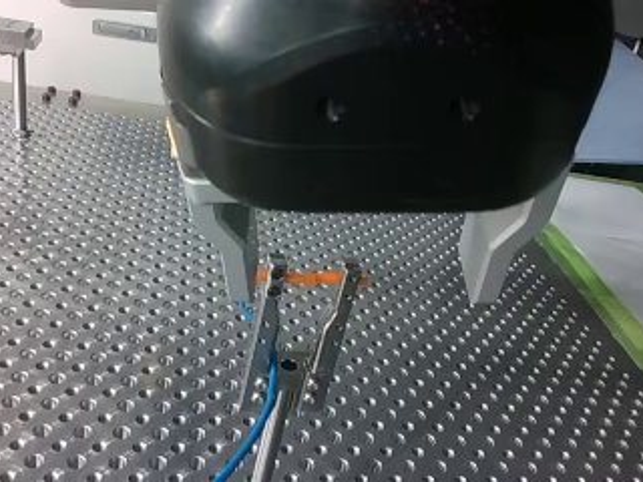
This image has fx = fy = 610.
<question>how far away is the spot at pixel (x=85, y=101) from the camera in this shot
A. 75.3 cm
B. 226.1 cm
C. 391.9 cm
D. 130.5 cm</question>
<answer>A. 75.3 cm</answer>
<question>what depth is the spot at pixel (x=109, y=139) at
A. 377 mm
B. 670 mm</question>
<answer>B. 670 mm</answer>
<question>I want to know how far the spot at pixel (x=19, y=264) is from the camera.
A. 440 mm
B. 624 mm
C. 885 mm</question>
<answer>A. 440 mm</answer>
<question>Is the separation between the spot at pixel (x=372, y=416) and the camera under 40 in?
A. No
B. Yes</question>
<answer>B. Yes</answer>
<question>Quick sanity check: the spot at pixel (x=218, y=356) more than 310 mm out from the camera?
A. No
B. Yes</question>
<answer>B. Yes</answer>
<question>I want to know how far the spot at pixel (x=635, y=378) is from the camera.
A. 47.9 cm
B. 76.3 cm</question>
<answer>A. 47.9 cm</answer>
